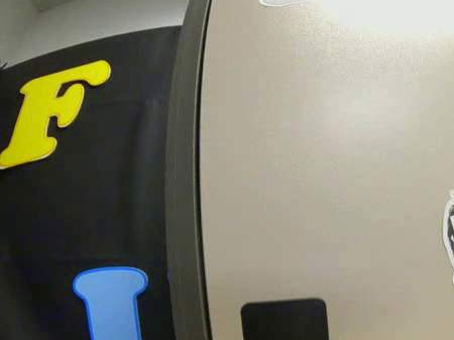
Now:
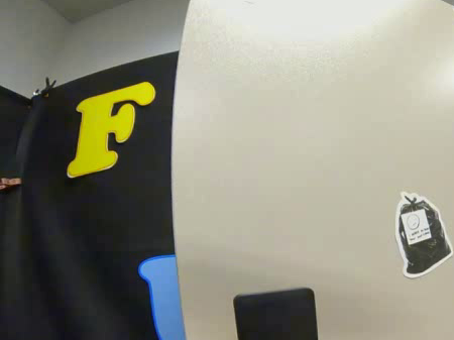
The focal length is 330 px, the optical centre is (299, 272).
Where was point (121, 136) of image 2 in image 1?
[64, 120]
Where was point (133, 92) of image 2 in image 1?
[86, 71]
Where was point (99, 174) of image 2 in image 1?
[33, 164]
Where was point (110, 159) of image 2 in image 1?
[47, 147]
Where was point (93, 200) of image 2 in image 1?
[23, 196]
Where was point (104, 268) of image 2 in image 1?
[32, 280]
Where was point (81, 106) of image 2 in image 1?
[25, 87]
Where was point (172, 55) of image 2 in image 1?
[140, 35]
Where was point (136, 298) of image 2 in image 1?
[71, 317]
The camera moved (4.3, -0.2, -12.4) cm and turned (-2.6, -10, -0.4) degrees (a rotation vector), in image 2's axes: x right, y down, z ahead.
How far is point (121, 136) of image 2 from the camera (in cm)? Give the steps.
Same point in image 1: (64, 120)
Lens distortion: too large to triangulate
Depth by eye ~ 67.2 cm
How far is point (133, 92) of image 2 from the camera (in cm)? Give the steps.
Same point in image 1: (86, 71)
Lens distortion: too large to triangulate
Depth by eye ~ 67.0 cm
